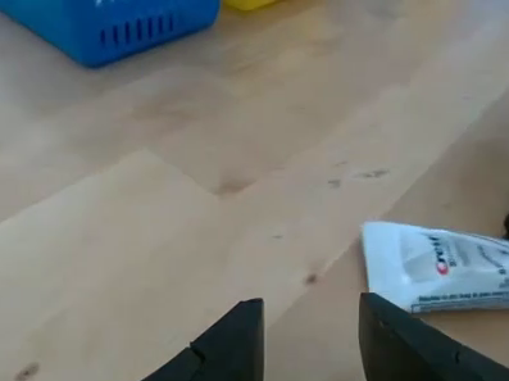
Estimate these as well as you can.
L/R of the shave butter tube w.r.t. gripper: Right
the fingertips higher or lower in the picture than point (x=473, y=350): Higher
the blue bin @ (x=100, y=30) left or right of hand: Left
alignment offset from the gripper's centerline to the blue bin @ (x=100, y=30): Left 9cm, up 8cm
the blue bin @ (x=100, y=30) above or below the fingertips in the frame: Above
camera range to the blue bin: 20cm
